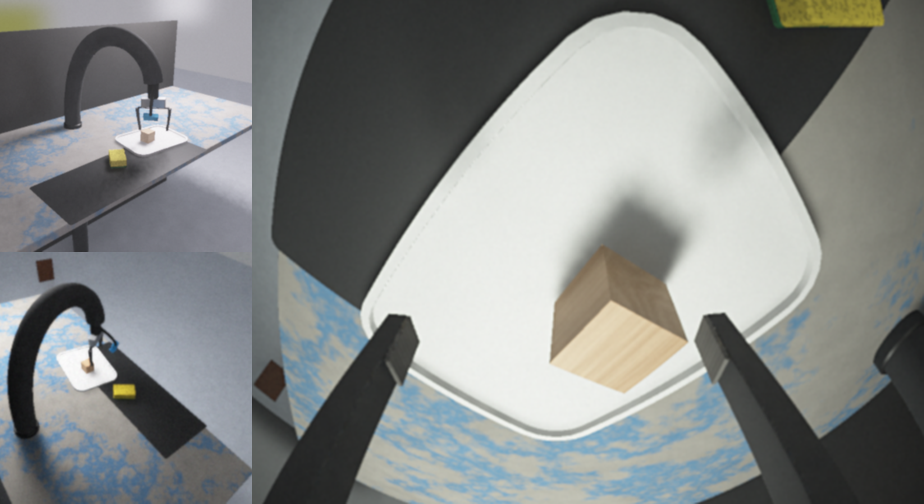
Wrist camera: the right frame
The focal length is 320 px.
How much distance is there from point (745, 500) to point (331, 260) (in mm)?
674

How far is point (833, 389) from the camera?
28.0 centimetres

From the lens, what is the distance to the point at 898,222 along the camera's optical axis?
0.169 m

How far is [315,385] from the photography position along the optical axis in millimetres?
248

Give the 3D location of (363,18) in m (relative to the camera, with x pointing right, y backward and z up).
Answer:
(-0.109, -0.098, 0.117)

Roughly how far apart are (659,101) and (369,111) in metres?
0.144

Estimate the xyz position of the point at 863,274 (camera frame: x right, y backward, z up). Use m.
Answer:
(0.227, -0.192, -0.019)

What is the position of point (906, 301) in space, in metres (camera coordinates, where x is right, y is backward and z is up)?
(0.347, -0.217, -0.054)

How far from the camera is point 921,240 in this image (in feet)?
0.588

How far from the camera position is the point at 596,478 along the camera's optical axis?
34.2 cm

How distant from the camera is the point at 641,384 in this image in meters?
0.226

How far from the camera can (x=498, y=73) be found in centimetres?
12.2

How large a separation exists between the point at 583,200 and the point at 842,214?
17.4cm

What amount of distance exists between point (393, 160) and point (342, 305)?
0.131m

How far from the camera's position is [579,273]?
0.558ft

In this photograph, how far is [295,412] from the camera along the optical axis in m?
0.298

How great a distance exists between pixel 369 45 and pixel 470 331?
18.1 cm

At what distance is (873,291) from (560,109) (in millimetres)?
296
